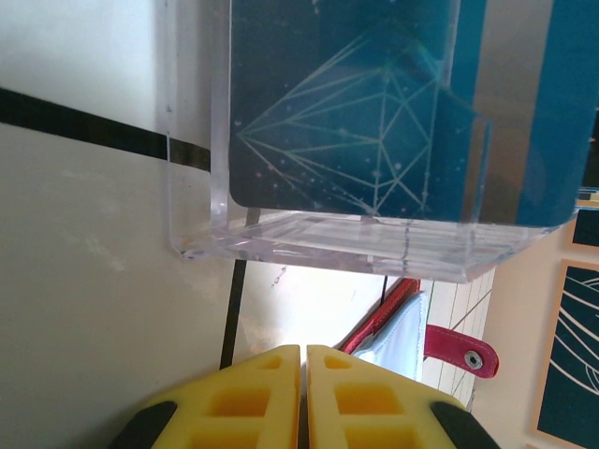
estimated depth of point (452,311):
338 millimeters.
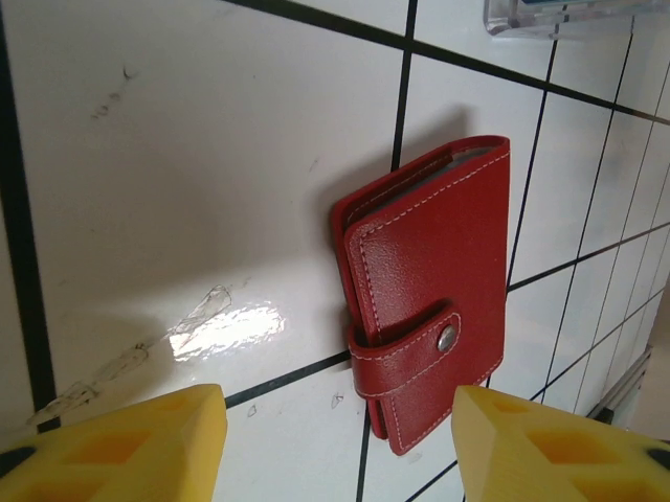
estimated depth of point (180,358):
101 millimeters.
